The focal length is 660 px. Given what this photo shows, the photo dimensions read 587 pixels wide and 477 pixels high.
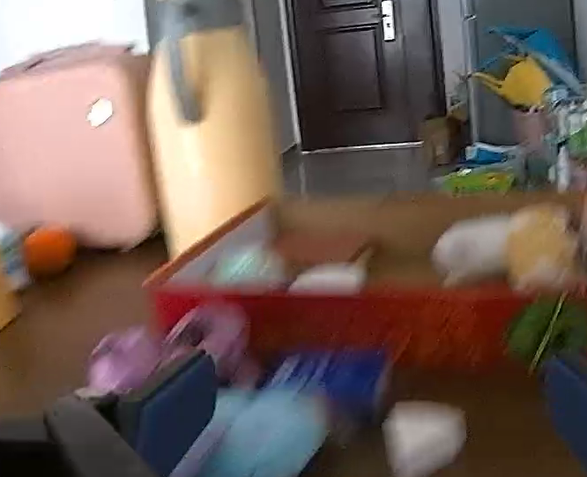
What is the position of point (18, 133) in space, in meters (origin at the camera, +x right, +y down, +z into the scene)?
(-0.351, -0.127, 0.775)

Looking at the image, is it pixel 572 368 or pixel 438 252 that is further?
pixel 438 252

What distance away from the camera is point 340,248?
633 mm

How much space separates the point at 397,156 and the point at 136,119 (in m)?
4.035

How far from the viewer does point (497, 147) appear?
3111mm

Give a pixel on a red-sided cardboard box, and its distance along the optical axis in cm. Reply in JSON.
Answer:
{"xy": [382, 320], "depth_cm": 42.2}

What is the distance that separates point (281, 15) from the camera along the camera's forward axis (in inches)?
192.25

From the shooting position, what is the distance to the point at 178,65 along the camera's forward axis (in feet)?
2.042

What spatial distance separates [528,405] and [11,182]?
685 mm

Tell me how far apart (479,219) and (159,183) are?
0.380m

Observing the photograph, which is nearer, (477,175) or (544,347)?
(544,347)

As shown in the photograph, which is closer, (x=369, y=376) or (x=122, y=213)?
(x=369, y=376)

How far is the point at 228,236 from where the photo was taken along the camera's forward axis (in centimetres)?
59.7

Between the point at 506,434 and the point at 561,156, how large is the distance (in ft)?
6.423

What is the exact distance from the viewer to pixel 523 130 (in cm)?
280.9

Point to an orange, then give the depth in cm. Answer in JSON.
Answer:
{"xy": [52, 249], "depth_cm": 74.3}

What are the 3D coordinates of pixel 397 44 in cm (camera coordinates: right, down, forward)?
(76.4, -146.3, 476.5)

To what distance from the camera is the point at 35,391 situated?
49.1cm

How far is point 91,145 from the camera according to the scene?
2.494ft
